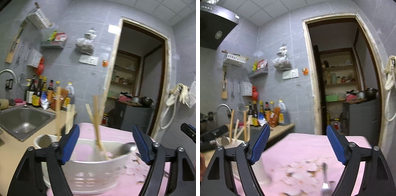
Relative to point x=98, y=144, point x=168, y=139 is further back by 22.8 inches.
Relative to the white utensil holder at x=89, y=173, point x=111, y=27 is further back by 27.5 inches.
Relative to point x=182, y=91, point x=114, y=38 is further back by 7.6 inches.
Relative to point x=64, y=150, point x=89, y=75 is further back by 30.7 inches.
